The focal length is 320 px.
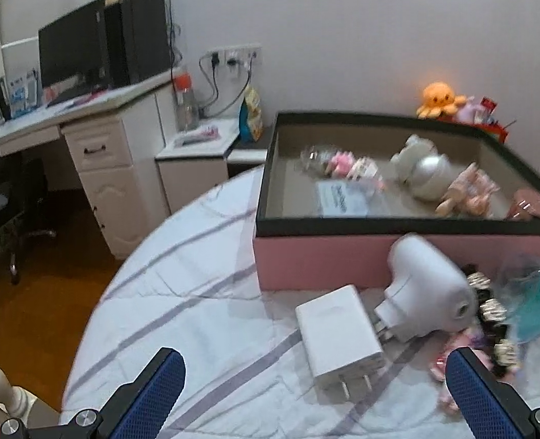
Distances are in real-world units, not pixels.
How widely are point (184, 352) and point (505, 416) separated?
0.571 feet

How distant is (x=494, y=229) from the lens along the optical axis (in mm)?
178

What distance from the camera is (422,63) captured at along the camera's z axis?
3.727 ft

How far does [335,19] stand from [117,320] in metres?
1.342

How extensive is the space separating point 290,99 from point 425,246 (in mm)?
1313

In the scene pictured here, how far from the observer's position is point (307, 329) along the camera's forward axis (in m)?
0.170

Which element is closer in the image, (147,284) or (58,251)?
(147,284)

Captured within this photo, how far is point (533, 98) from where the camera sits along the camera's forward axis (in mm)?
1042

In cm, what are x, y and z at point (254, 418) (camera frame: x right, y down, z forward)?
(-1.1, 10.3, 14.3)

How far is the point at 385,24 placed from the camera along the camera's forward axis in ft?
3.549

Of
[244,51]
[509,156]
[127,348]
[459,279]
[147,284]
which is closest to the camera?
[459,279]

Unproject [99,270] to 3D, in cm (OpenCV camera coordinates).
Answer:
(-81.8, 21.5, 133.2)

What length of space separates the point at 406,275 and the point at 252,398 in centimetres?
11.2

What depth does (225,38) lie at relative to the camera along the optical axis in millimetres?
1244

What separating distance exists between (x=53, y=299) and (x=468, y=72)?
213.6 centimetres

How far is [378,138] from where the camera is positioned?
38.2 centimetres

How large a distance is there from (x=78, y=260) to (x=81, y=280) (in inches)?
6.55

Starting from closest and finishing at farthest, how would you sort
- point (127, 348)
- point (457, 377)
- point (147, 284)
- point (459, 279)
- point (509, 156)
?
point (457, 377), point (459, 279), point (127, 348), point (147, 284), point (509, 156)

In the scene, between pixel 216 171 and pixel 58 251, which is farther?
pixel 58 251

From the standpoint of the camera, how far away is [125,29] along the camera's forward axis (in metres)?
0.962

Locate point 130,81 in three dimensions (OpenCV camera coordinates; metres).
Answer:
(-0.563, -0.553, 1.082)

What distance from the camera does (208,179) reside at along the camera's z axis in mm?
1223

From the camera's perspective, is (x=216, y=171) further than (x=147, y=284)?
Yes
